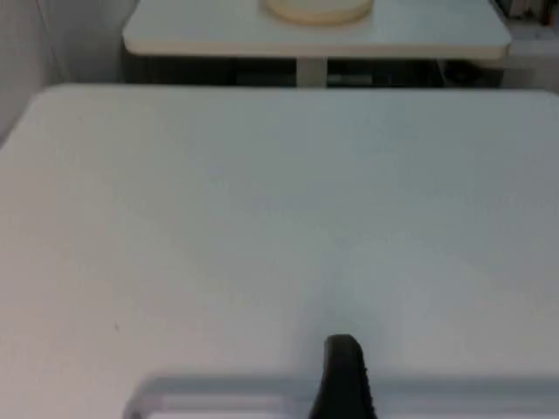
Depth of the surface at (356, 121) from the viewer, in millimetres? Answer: 626mm.
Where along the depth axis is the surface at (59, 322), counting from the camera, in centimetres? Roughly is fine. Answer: 44cm.
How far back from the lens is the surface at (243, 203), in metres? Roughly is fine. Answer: 0.53m.
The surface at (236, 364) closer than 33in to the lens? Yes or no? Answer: Yes.
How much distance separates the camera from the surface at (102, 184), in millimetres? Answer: 560mm.
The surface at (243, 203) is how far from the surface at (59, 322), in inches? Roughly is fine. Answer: 8in.
